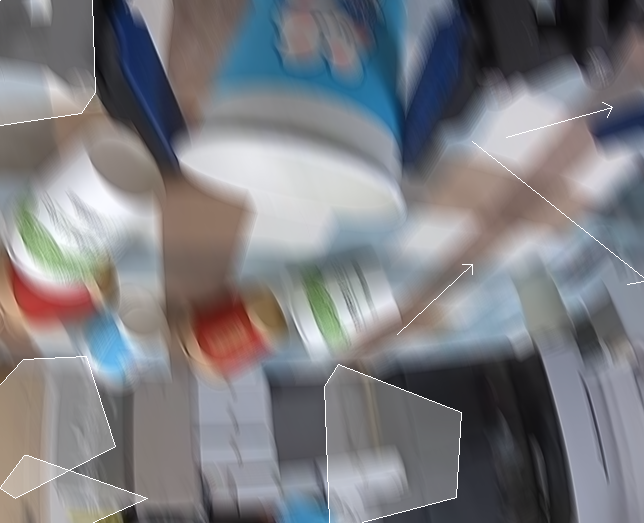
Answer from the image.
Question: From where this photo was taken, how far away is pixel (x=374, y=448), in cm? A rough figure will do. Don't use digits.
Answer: two hundred thirty-seven centimetres

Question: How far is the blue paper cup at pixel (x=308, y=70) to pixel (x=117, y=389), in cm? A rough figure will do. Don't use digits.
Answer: two hundred twenty-five centimetres

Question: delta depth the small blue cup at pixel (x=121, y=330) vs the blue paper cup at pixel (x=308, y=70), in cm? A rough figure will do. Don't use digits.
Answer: twenty-six centimetres

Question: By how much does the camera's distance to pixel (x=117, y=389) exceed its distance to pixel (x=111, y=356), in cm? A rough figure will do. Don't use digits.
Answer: one hundred fifty centimetres

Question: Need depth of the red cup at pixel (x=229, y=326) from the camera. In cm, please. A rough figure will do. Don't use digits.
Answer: thirty-eight centimetres

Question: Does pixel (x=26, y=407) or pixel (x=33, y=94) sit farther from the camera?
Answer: pixel (x=26, y=407)

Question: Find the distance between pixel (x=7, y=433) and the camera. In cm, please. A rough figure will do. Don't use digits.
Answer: one hundred ninety-nine centimetres

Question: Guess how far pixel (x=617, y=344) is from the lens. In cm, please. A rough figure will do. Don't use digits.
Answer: one hundred three centimetres

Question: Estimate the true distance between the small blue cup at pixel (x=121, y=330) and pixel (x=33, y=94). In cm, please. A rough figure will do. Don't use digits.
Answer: twenty-five centimetres

